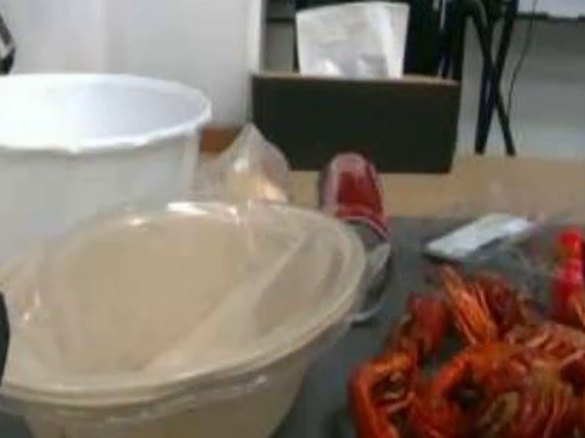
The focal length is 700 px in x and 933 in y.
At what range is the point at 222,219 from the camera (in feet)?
1.219

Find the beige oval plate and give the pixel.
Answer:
[178,336]

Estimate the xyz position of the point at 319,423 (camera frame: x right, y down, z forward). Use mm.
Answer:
(13, 77, 352)

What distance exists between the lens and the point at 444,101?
0.775 m

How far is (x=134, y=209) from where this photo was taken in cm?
35.2

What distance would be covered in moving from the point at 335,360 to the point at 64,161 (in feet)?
0.584

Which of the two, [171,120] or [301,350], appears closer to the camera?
[301,350]

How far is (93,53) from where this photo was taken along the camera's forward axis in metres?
0.848

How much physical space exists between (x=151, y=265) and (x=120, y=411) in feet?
0.390

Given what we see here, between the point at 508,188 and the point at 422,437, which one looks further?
the point at 508,188

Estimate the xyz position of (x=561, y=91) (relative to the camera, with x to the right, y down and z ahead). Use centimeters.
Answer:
(112.9, -40.4, 303.4)

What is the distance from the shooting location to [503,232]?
23.64 inches

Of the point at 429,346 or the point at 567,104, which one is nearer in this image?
the point at 429,346

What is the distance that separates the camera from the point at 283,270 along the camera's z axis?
35.0 centimetres

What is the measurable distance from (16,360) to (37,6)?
0.673 metres

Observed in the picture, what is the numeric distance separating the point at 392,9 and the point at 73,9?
38.5 centimetres

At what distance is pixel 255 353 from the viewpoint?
258mm

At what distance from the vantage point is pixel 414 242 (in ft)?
1.919
